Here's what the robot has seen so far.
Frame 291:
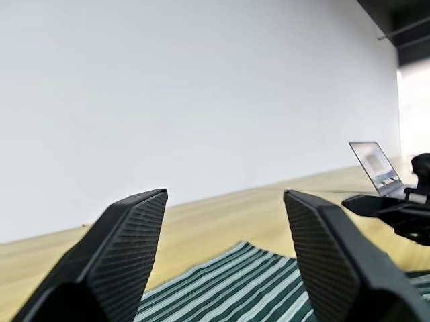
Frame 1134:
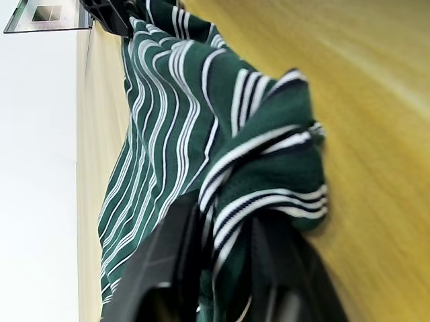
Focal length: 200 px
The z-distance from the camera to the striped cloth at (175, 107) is 5.1 inches.
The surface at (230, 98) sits 3.3 inches from the camera.
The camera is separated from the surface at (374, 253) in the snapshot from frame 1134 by 2.4 inches.
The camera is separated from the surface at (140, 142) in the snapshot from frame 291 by 26.9 inches.
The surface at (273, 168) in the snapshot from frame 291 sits 40.7 inches from the camera.
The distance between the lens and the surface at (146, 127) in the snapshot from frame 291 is 27.3 inches.
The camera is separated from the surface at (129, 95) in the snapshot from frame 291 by 26.1 inches.
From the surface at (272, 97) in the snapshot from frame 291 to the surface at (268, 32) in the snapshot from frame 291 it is 12.1 inches.
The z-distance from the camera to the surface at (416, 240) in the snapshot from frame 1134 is 2.2 inches.
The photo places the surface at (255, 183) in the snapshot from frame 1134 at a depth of 2.7 inches.
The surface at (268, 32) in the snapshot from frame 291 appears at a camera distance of 38.9 inches.
